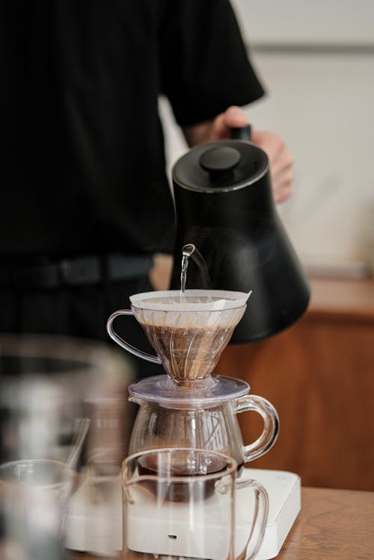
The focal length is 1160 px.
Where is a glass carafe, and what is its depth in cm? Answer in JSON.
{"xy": [199, 417], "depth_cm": 100.4}
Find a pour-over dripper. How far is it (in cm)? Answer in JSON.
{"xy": [184, 328], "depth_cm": 98.7}
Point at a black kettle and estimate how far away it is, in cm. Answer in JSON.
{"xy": [236, 234], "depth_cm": 111.9}
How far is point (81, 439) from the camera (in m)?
0.737
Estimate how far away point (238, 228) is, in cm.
112.2
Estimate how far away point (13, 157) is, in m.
1.585
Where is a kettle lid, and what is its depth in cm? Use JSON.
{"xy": [221, 166], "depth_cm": 113.7}
